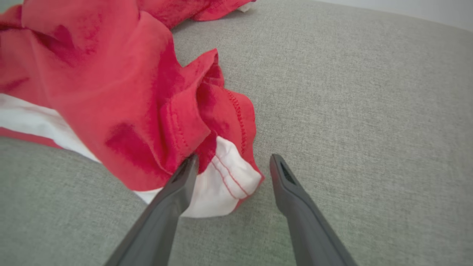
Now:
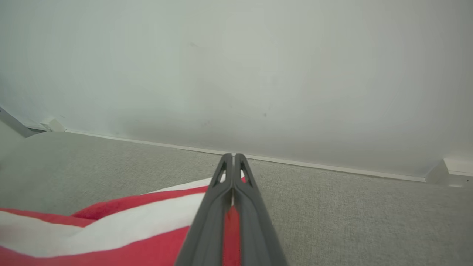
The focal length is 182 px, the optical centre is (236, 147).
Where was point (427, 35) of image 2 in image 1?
out of view
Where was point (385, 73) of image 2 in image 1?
out of view
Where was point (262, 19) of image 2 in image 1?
out of view
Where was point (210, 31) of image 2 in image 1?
out of view
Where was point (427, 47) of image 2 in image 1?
out of view
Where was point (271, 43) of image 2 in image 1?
out of view
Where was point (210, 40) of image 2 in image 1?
out of view
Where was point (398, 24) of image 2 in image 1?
out of view
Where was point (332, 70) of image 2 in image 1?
out of view
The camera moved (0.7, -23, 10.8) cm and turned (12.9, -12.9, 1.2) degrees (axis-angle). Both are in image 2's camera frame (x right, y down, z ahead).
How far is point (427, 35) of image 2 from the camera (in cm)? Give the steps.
Same point in image 1: out of view, so can't triangulate
Estimated depth ≈ 23.8 cm
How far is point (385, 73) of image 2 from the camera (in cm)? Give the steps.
Same point in image 1: out of view, so can't triangulate
Estimated depth ≈ 29.4 cm
